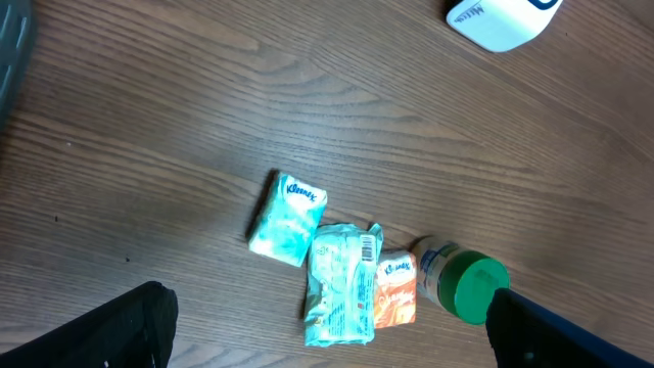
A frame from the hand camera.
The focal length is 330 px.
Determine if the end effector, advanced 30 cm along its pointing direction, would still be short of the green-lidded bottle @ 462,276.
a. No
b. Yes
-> a
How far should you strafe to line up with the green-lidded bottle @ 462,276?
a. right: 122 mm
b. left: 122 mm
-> a
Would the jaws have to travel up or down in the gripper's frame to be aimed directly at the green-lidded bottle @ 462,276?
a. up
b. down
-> b
